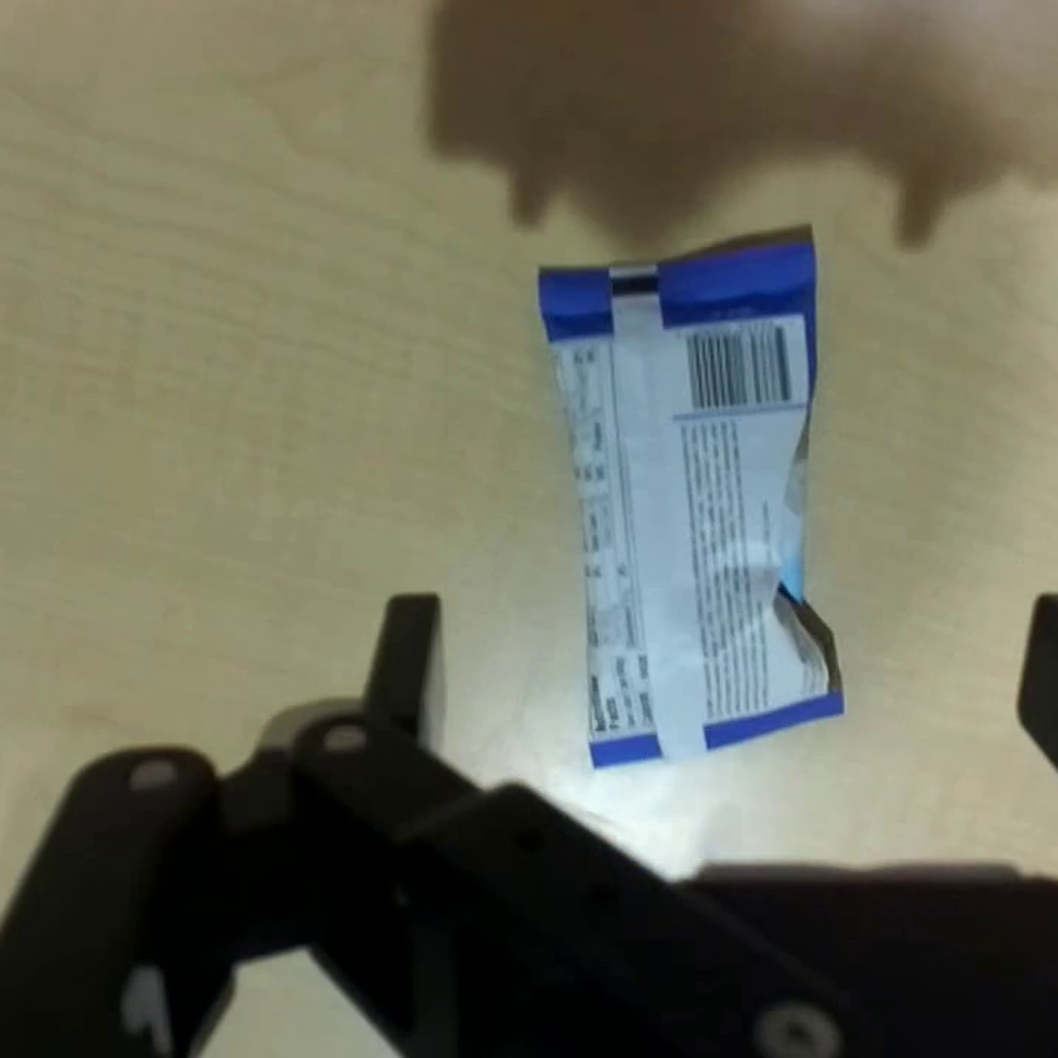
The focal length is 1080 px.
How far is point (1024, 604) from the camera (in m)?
0.294
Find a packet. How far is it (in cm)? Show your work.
Location: (684, 335)
Endpoints: (675, 260), (729, 744)
Size in pixels = √((729 - 675)² + (744 - 260)²) = 487 px
Physical size ≈ 13.4 cm
Depth = focal length × physical size / size in pixels = 1080 × 13.4 / 487 = 29.7 cm
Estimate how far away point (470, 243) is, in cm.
29.2
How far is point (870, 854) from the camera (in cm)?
31.1
